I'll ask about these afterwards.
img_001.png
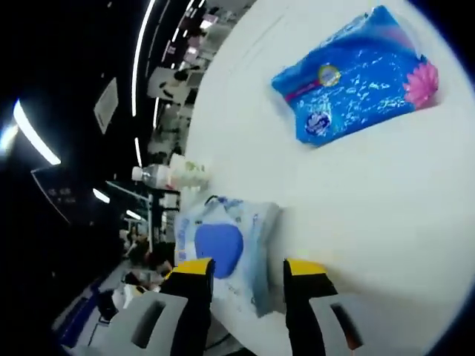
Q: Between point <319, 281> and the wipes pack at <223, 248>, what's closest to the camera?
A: point <319, 281>
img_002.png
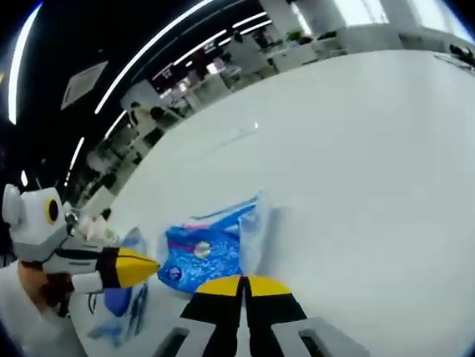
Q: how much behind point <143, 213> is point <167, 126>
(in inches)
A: ~95.0 inches
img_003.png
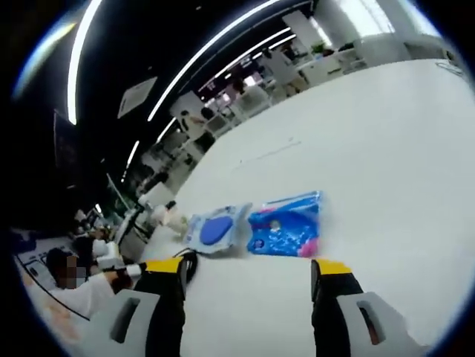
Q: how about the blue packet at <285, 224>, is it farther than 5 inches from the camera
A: yes
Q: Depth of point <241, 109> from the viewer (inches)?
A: ~94.8 inches
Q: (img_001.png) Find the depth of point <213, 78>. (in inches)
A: ~21.0 inches
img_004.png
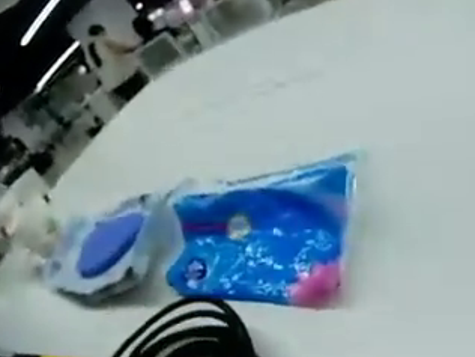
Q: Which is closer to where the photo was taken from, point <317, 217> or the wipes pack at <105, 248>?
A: point <317, 217>
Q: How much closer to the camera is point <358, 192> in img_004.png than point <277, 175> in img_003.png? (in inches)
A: 6.7 inches
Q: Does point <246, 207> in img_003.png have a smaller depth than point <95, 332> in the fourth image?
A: no
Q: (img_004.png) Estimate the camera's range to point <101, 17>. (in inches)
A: ~144.6 inches
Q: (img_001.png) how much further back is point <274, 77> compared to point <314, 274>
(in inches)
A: ~1.1 inches
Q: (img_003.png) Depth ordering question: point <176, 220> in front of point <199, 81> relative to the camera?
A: yes
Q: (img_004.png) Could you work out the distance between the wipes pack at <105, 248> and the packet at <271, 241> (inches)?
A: ~6.9 inches
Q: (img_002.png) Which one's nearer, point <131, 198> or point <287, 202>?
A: point <287, 202>
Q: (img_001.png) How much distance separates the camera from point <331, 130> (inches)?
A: ~3.8 inches
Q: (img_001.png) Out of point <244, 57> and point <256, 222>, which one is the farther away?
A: point <244, 57>
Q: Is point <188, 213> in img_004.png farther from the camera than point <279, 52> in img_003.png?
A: no
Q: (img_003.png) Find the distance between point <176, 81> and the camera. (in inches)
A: ~126.4 inches
